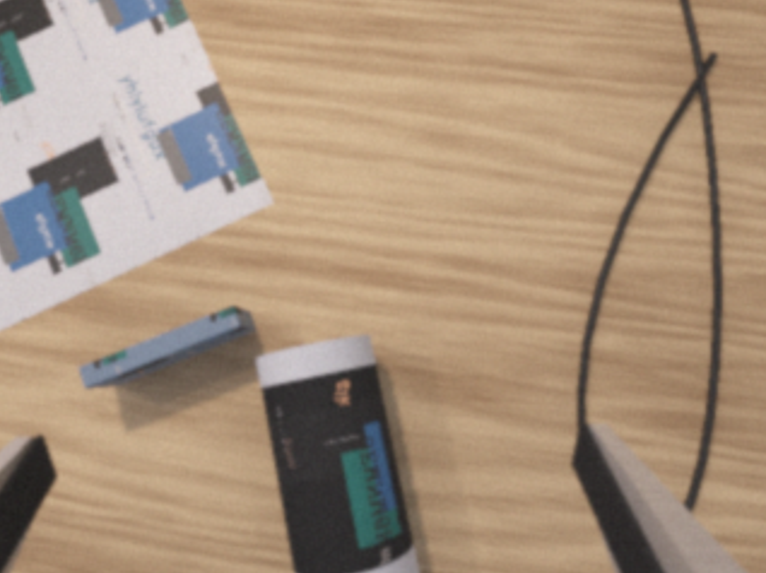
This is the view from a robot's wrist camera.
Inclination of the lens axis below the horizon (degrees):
83
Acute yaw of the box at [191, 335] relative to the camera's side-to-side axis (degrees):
22
